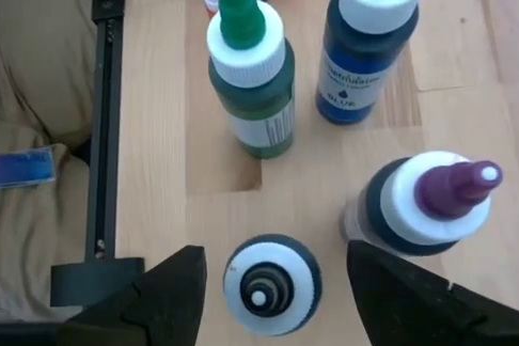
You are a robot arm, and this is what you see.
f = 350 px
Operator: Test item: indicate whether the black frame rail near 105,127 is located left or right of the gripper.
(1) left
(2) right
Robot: 1
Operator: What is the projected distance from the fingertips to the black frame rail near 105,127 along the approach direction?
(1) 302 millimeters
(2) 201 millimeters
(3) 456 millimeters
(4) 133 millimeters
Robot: 4
